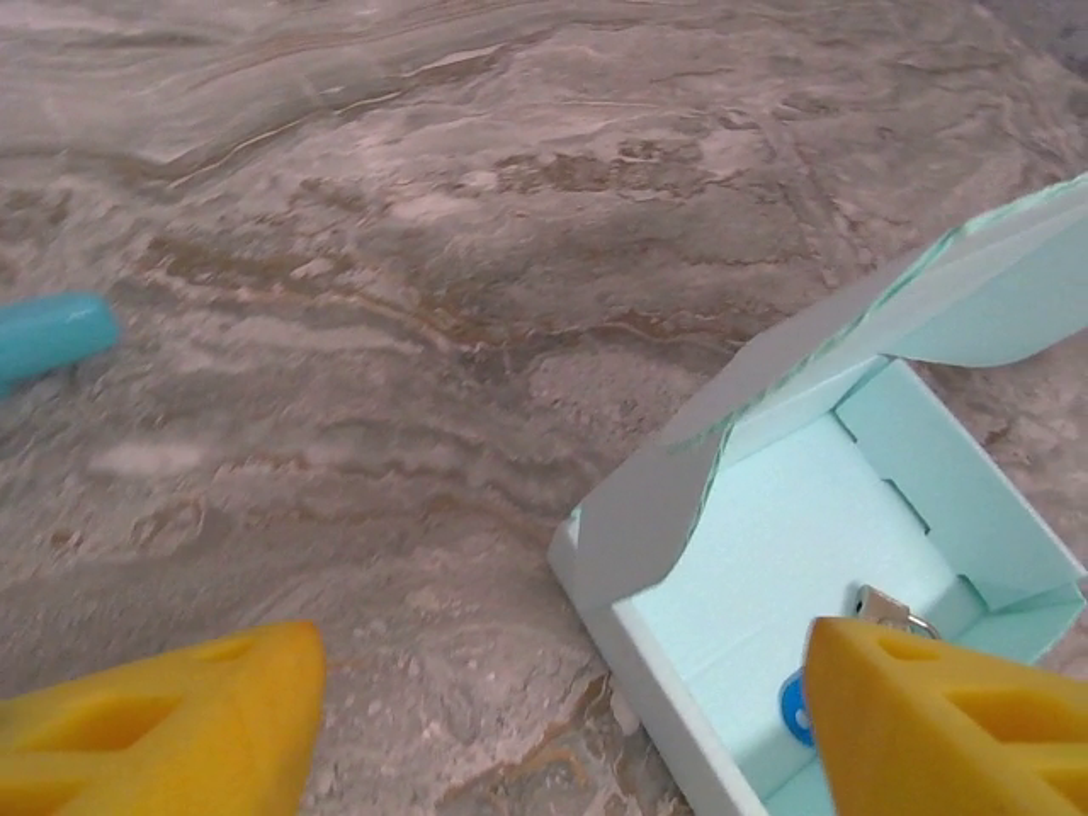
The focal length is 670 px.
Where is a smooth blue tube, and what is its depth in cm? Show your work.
Pixel: (46, 332)
Endpoints: (35, 299), (62, 365)
Size in the image = sqrt((62 - 35)^2 + (365 - 299)^2) = 71 px
Real size ≈ 2.2 cm
Distance = focal length * real size / size in the image = 670 * 2.2 / 71 = 20.8 cm
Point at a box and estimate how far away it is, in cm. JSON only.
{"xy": [813, 476], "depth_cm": 27.1}
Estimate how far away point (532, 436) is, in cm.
25.6
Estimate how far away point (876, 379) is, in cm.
26.6
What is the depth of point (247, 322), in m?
0.254
